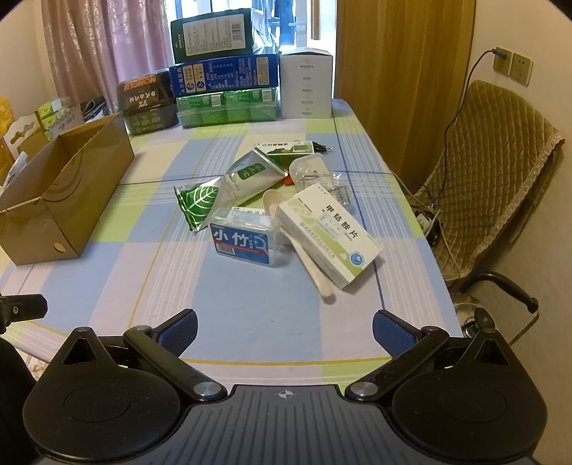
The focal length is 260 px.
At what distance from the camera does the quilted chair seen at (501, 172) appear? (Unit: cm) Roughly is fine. Its depth is about 54 cm.
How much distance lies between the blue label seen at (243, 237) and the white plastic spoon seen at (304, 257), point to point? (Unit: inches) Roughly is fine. It's about 3 in.
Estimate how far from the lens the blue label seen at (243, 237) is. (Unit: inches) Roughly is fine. It's 12 in away.
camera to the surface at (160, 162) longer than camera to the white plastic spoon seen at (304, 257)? Yep.
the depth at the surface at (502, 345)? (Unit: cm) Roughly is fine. Roughly 6 cm.
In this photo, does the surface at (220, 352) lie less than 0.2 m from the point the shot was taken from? Nope.
